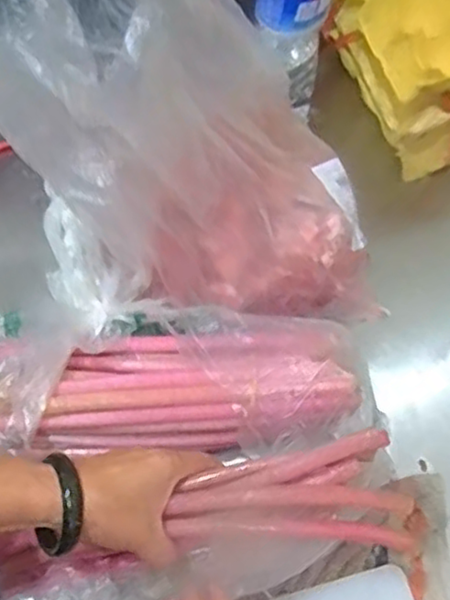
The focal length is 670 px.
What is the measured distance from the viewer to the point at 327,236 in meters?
0.570

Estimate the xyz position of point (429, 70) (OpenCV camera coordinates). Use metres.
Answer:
(0.169, -0.180, 0.608)

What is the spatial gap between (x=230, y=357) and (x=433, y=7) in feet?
1.161

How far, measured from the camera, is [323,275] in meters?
0.575

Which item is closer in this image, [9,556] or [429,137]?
[9,556]

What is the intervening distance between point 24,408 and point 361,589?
0.987 feet

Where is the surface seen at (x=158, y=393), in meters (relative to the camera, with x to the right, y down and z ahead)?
(-0.053, 0.076, 0.528)

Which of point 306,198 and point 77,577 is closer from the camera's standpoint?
point 77,577

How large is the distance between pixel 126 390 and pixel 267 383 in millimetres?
111

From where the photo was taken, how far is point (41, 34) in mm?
458

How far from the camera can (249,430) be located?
20.86 inches

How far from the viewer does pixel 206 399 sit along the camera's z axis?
0.527 meters

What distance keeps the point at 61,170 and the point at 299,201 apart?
0.189 metres

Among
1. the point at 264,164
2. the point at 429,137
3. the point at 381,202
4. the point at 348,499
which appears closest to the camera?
the point at 348,499

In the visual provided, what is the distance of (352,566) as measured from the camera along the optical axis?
52.4 centimetres

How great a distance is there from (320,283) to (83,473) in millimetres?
260

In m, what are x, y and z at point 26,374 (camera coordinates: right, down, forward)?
(-0.152, 0.059, 0.513)

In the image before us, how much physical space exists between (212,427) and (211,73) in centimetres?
25.0

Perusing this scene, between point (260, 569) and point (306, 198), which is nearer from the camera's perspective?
point (260, 569)

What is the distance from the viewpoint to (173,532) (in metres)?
0.454

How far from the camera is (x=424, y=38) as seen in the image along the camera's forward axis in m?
0.627

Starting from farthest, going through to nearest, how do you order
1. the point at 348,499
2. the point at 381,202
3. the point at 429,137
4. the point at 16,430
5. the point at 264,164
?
1. the point at 381,202
2. the point at 429,137
3. the point at 264,164
4. the point at 16,430
5. the point at 348,499

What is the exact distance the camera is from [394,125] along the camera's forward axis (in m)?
0.671
